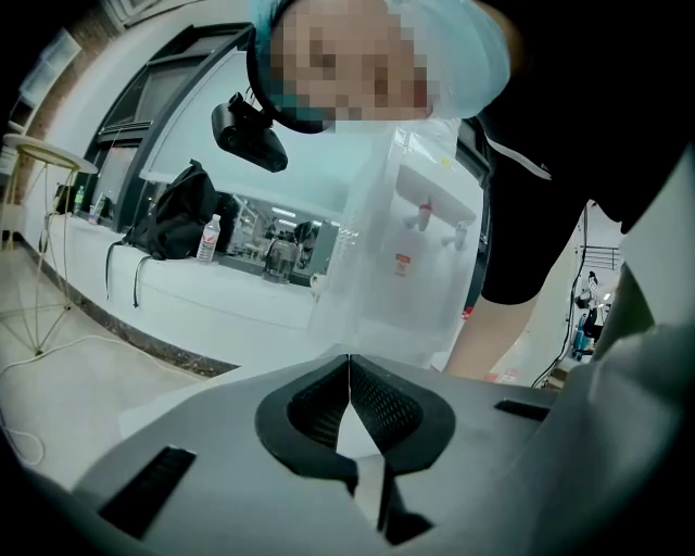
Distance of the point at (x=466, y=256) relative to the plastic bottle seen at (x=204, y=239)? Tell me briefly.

From the plastic bottle seen at (x=204, y=239) to the point at (x=466, y=256) it is 101.7 centimeters.

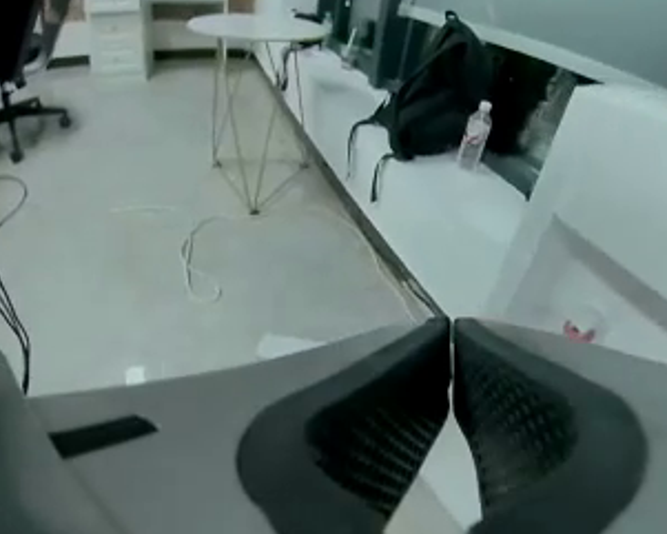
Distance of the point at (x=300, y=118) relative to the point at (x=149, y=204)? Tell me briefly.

From the point at (x=149, y=204) to the point at (x=300, y=118) it is 91.6 centimeters.

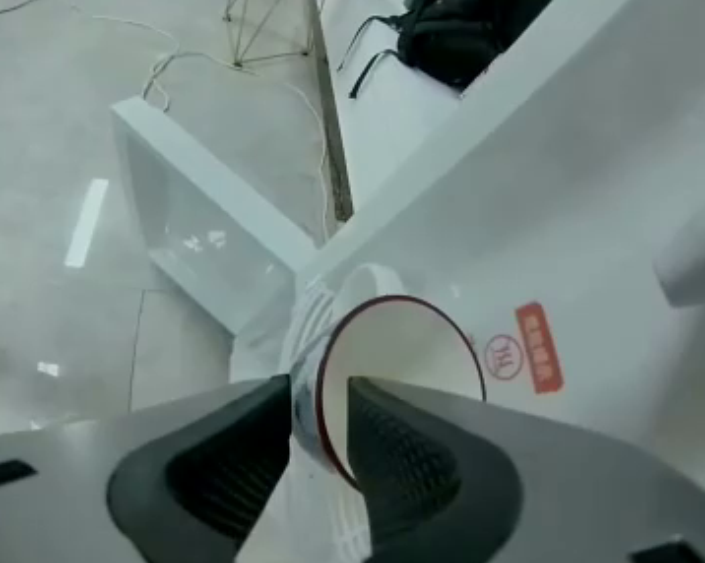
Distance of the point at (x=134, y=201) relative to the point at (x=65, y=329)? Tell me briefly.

From the point at (x=65, y=329) to the point at (x=134, y=201) it is 31.1 centimeters.

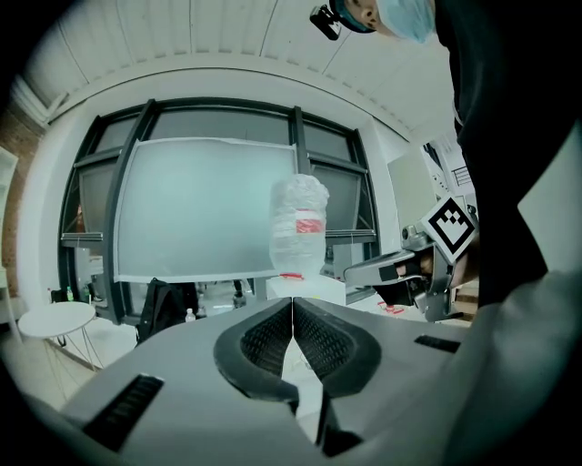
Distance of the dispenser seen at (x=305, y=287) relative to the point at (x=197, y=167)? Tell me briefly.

From the point at (x=197, y=167) to the dispenser seen at (x=305, y=287) it is 136.0 centimeters.

